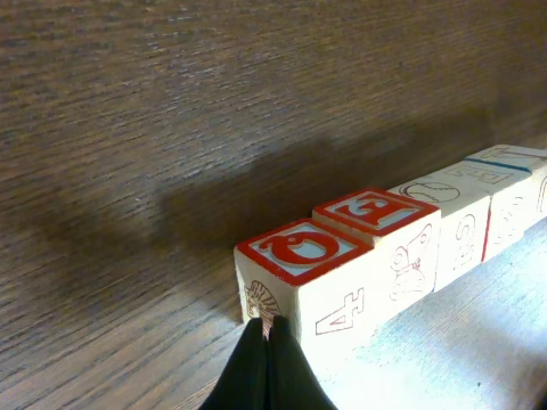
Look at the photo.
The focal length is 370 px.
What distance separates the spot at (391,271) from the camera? 10.6 centimetres.
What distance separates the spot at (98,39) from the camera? 7.7 centimetres.
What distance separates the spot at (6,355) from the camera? 8.3 centimetres.
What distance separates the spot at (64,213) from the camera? 8.2 centimetres.
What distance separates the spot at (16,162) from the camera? 7.5 centimetres.
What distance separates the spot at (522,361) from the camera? 30.4 centimetres.
